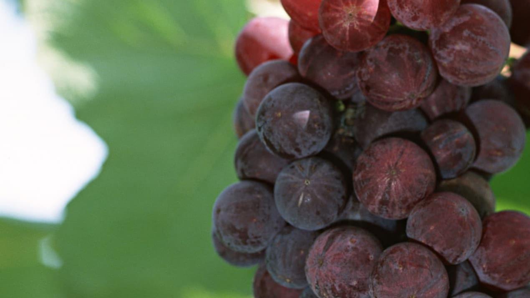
The z-distance from the camera to the single grape at (397, 73) is 20.0 cm.
The single grape at (397, 73) has a width of 1.9 cm.
